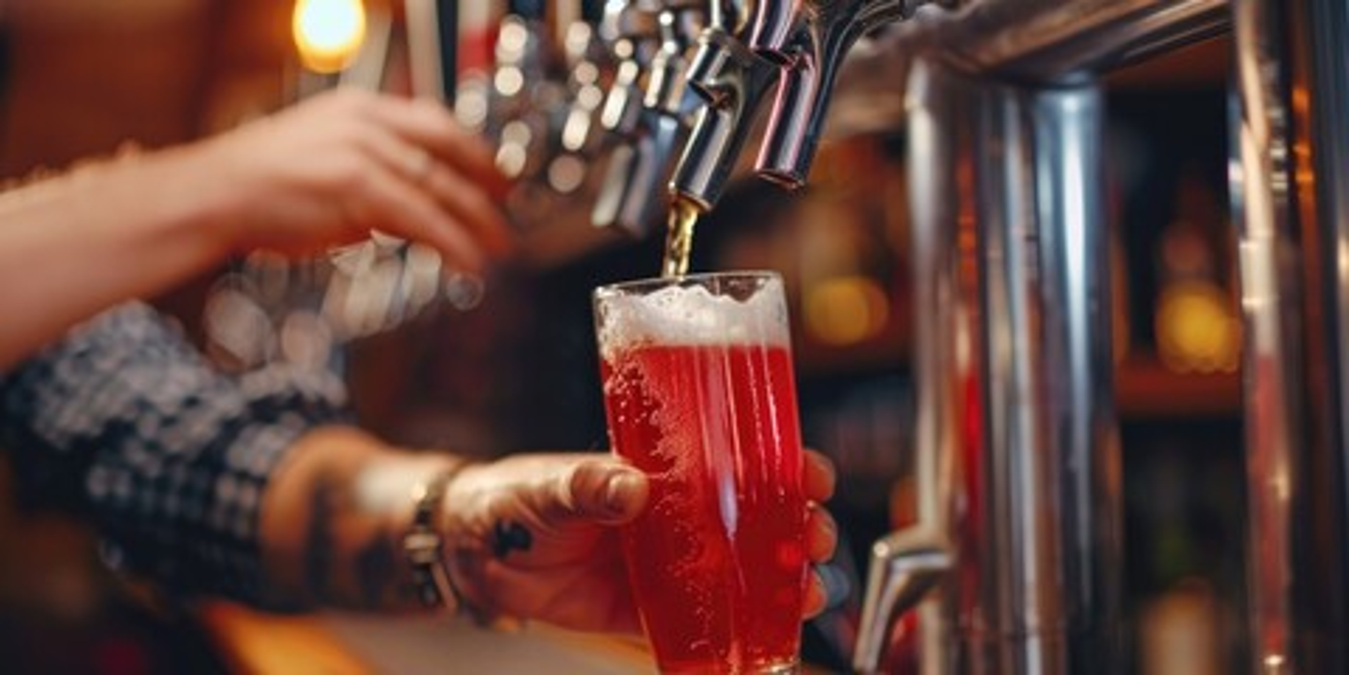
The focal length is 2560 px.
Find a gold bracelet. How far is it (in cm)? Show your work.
Pixel: (431, 547)
Edge pixels: (431, 479), (437, 606)
Size in pixels = sqrt((437 - 431)**2 + (606 - 479)**2) = 127 px
Physical size ~ 6.0 cm
Distance from the camera = focal length * physical size / size in pixels = 2560 * 6.0 / 127 = 120.9 cm
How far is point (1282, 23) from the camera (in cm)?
84.8
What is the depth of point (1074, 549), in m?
1.001
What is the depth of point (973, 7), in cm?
97.4
